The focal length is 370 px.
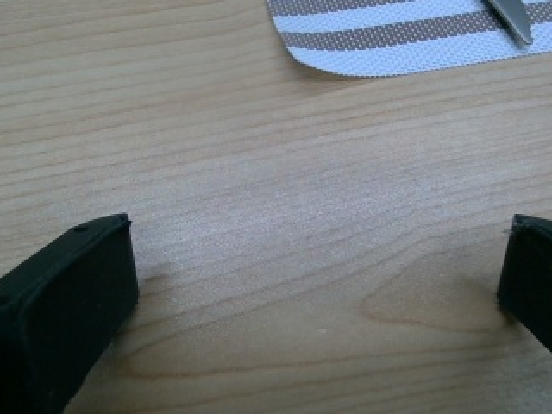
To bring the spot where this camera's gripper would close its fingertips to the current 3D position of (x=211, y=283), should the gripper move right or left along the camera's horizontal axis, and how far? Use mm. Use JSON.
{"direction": "left", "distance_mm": 28}

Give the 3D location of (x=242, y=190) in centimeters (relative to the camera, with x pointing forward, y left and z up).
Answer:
(10.8, 1.0, 0.5)

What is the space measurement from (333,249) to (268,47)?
78mm

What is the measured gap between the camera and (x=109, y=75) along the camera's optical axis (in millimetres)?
127

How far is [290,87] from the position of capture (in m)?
0.125

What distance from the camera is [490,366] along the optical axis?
0.290 ft

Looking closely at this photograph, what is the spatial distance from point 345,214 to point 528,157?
62mm

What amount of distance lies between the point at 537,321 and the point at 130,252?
0.281ft

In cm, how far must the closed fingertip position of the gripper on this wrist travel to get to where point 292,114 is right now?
3.8

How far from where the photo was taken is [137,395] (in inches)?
3.35

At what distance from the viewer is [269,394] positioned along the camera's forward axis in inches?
3.36

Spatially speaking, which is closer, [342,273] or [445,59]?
[342,273]

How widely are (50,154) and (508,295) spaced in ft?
0.434

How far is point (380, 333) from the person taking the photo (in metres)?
0.091

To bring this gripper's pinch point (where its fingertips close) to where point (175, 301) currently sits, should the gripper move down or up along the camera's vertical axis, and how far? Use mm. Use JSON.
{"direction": "down", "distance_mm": 17}

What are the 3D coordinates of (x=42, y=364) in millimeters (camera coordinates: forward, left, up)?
(56, 35, -24)

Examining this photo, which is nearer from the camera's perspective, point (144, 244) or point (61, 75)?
point (144, 244)

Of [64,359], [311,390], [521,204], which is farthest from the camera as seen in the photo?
[521,204]

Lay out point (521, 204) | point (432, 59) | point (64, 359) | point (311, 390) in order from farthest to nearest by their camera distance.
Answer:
point (432, 59)
point (521, 204)
point (311, 390)
point (64, 359)

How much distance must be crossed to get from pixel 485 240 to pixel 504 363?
0.032 m

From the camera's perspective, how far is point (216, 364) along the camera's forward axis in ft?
0.289

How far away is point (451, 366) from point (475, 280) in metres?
0.023

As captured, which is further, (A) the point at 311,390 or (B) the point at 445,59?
(B) the point at 445,59

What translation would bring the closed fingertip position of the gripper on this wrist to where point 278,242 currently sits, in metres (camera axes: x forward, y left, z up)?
(-0.011, 0.011, -0.003)

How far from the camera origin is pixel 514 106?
0.123m

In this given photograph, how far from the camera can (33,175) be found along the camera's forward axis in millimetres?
110

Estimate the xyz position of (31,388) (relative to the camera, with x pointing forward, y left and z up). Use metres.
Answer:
(0.055, 0.036, -0.027)
